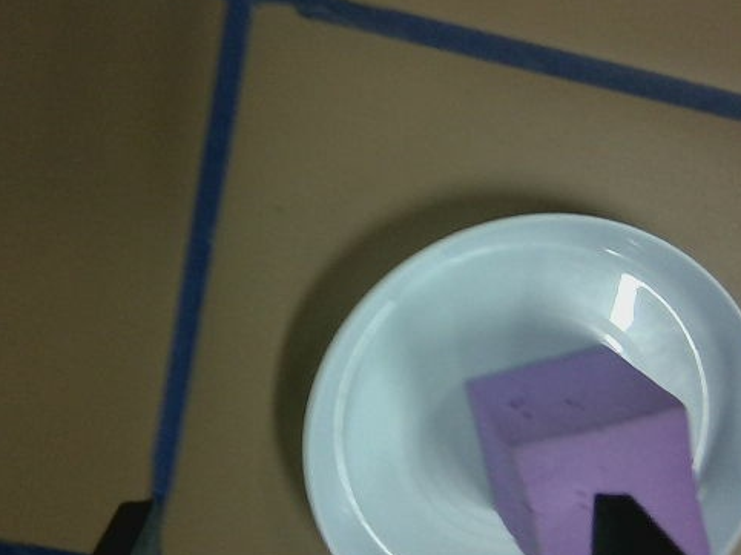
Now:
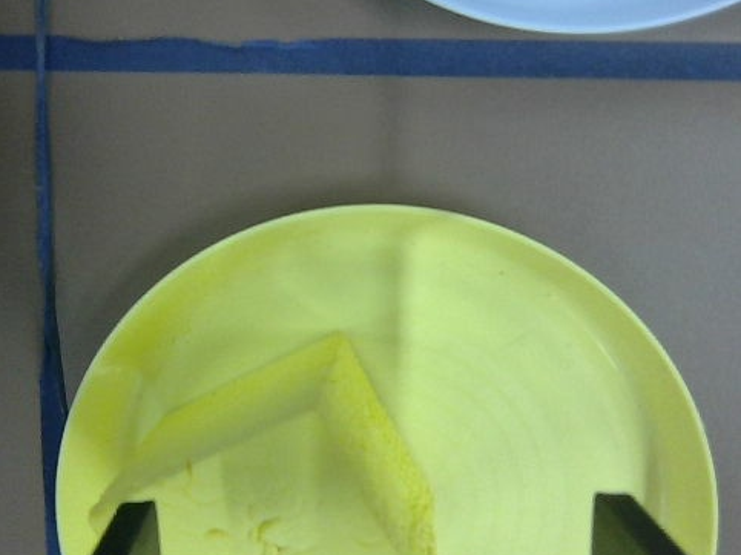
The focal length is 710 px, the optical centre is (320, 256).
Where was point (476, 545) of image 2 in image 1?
out of view
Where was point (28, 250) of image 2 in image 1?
out of view
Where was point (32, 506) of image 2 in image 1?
out of view
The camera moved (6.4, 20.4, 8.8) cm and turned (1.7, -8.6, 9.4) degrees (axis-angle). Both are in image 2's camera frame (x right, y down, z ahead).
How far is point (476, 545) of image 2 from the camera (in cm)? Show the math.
In image 1: out of view, so can't triangulate
Depth ~ 22.0 cm
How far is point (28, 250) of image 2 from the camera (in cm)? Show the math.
In image 1: out of view, so can't triangulate
Depth ~ 21.9 cm
